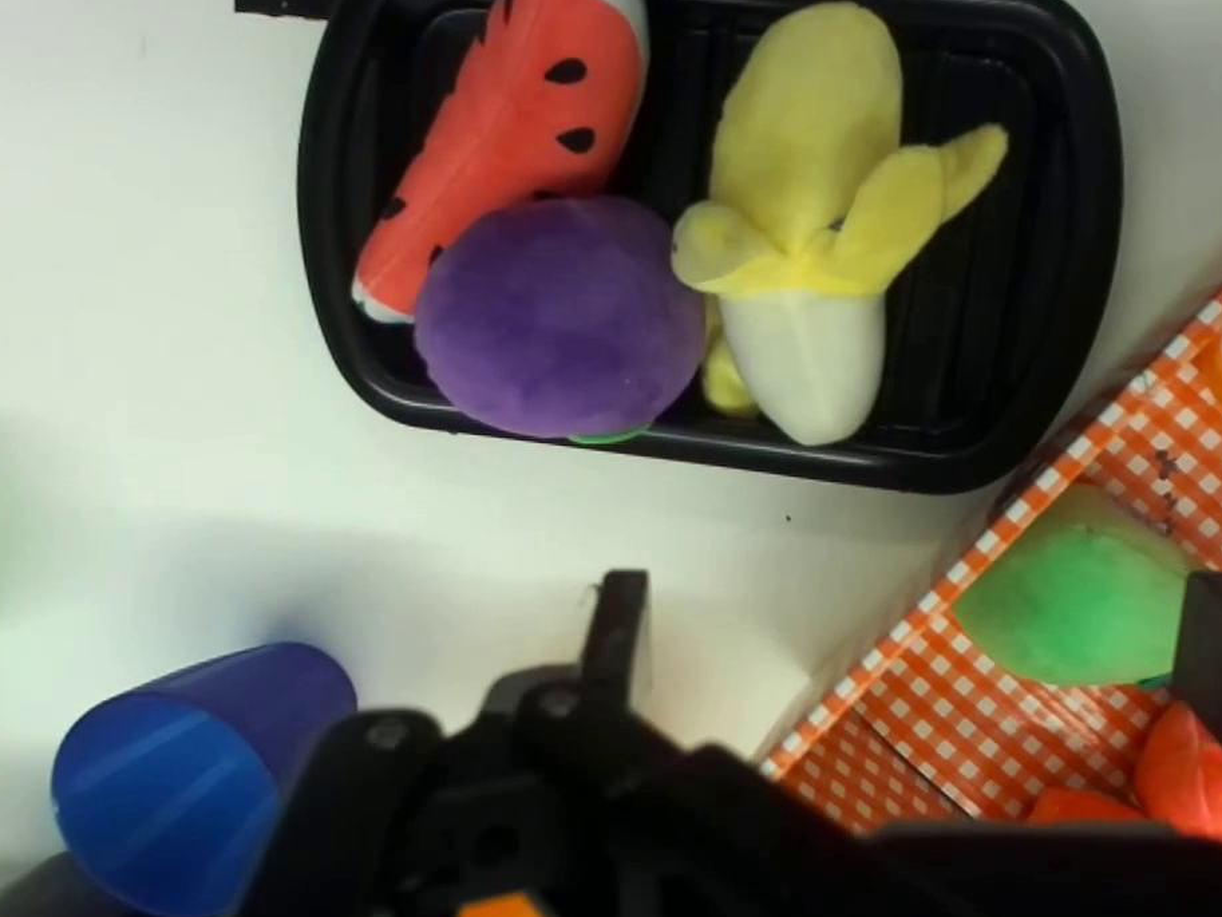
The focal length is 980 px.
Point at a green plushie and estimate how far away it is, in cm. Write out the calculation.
Location: (1070, 589)
Edges: (1022, 678), (1162, 536)
Size in pixels = sqrt((1162 - 1022)**2 + (678 - 536)**2) = 199 px
Physical size ~ 5.9 cm
Distance from the camera = focal length * physical size / size in pixels = 980 * 5.9 / 199 = 29.1 cm
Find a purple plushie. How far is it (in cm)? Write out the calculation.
Location: (562, 316)
Edges: (414, 323), (705, 312)
Size in pixels = sqrt((705 - 414)**2 + (323 - 312)**2) = 291 px
Physical size ~ 8.2 cm
Distance from the camera = focal length * physical size / size in pixels = 980 * 8.2 / 291 = 27.6 cm
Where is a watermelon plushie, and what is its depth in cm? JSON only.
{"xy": [548, 94], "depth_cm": 27.6}
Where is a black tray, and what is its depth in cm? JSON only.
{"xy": [1094, 246], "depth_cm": 29.5}
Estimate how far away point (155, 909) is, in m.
0.323
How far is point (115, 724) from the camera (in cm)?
32.8
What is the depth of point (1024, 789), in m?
0.357
